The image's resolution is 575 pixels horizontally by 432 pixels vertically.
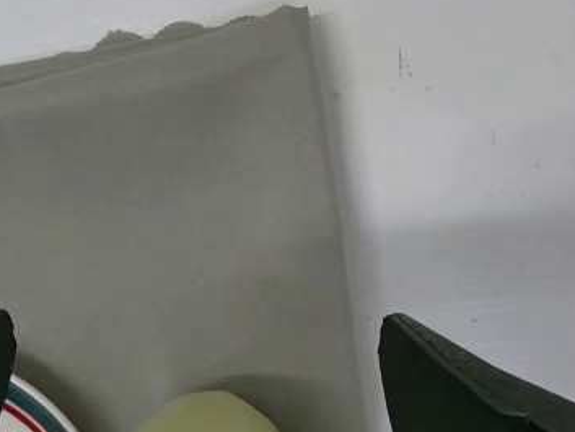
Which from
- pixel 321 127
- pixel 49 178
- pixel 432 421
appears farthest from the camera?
pixel 49 178

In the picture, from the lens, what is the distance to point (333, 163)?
0.316 meters

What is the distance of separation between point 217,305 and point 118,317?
5.3 cm

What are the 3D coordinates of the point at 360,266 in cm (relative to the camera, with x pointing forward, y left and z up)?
(31.7, -3.5, -2.5)

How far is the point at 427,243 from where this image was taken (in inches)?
12.37

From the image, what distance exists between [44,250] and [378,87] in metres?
0.186

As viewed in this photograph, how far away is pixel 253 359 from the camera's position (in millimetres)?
312

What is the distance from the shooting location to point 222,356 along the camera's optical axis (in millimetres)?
314

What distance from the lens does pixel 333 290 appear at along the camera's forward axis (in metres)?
0.306

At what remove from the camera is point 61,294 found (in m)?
0.321

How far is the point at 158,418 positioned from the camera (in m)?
0.264

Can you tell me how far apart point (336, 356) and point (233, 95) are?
0.132m

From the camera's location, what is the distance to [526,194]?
12.21 inches

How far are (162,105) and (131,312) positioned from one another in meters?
0.105

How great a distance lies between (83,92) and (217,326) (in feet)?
0.438

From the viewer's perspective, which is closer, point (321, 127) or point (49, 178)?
point (321, 127)

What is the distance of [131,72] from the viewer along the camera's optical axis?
0.305 metres

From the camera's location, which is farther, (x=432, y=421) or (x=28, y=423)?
(x=28, y=423)

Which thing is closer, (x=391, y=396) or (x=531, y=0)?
(x=391, y=396)

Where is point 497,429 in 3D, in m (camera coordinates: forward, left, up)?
(0.085, -0.027, -0.028)

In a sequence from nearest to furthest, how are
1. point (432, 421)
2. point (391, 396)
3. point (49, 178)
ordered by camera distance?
point (432, 421), point (391, 396), point (49, 178)

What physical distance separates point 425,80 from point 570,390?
0.527 ft

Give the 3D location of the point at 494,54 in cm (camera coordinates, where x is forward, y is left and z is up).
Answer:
(31.0, -9.5, 7.4)
